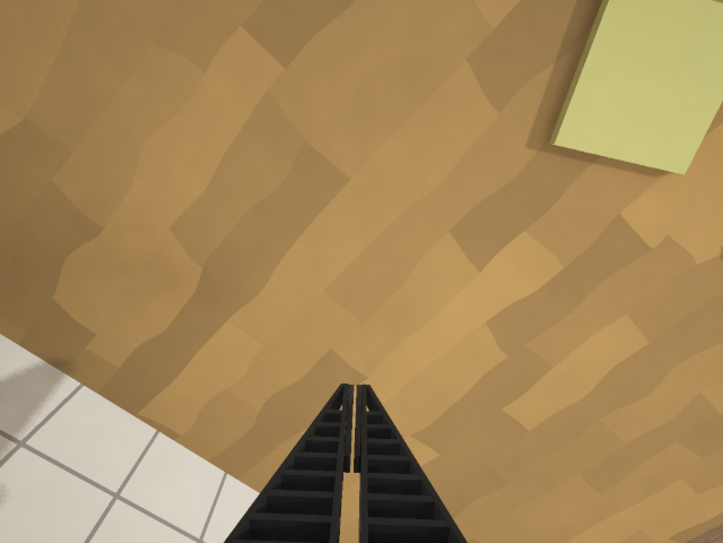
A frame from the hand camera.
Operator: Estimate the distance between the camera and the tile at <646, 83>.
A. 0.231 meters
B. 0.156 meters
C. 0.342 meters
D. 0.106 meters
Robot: B
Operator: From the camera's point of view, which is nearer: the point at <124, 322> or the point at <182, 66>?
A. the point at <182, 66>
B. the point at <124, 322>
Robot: A
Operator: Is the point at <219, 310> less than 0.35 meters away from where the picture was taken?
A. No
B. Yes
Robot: B
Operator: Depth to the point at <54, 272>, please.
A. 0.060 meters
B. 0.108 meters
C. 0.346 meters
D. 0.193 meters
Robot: D
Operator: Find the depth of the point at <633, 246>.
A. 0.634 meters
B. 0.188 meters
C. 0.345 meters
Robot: B
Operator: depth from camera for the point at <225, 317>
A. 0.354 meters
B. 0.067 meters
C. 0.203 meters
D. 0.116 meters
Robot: C
